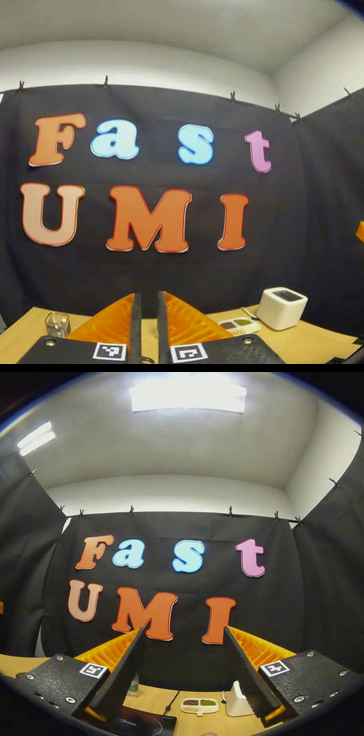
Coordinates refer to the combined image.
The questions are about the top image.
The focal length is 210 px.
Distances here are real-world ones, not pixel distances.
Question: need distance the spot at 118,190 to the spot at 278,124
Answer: 90.3 centimetres

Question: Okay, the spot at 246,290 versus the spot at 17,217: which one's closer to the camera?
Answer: the spot at 17,217

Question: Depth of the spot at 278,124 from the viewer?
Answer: 98.4 centimetres

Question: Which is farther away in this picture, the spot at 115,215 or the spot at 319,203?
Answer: the spot at 319,203

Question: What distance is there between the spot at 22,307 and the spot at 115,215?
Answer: 64.0 centimetres

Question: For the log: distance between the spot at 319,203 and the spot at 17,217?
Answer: 131.2 centimetres

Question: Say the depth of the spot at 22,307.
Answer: 48.1 centimetres

